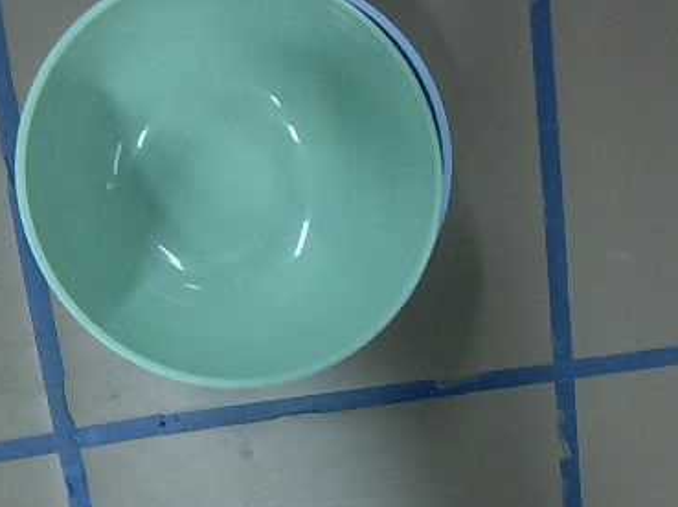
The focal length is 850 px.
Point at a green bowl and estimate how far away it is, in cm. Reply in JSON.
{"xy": [230, 155], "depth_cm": 37.6}
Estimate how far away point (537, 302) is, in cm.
41.5
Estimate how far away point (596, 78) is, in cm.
40.0
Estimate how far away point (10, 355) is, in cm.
39.2
